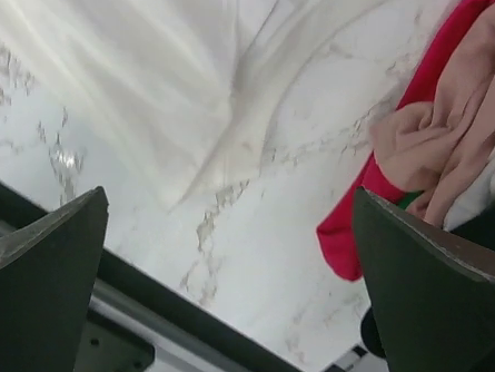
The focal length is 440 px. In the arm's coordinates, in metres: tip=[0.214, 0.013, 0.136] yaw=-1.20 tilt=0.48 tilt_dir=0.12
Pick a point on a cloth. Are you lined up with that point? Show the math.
Cloth: pixel (336, 236)
Going straight down, the gripper lands at: (201, 96)
Gap right in the picture ≈ 0.093 m
Gap up in the picture ≈ -0.108 m
Picture right, in the arm's axes = (cos(yaw), sin(yaw)) = (cos(-1.20), sin(-1.20)) = (0.362, -0.932)
Picture up, in the arm's axes = (-sin(yaw), cos(yaw)) = (0.932, 0.362)
Move = gap right × picture right + gap up × picture up = 0.093 × (0.362, -0.932) + (-0.108) × (0.932, 0.362) = (-0.067, -0.126) m
Goal = tip + move = (0.214, 0.013) + (-0.067, -0.126) = (0.147, -0.113) m
Length of the move = √((-0.067)² + (-0.126)²) = 0.143 m
Lined up (within 0.02 m)? 0.143 ≥ 0.02, so no
